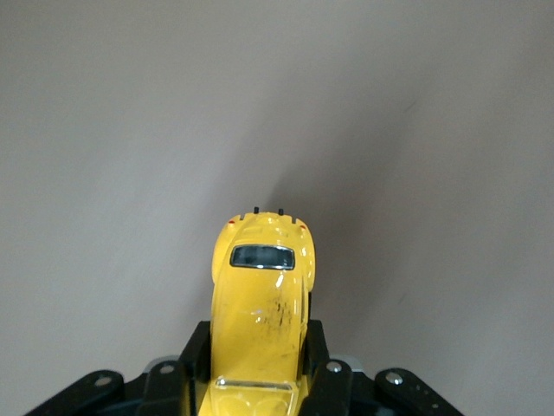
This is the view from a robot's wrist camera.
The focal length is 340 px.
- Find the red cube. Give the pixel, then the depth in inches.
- I can't answer that: there isn't a red cube in the photo.
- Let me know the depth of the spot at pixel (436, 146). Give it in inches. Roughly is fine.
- approx. 12in
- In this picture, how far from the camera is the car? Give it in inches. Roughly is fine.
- approx. 5in
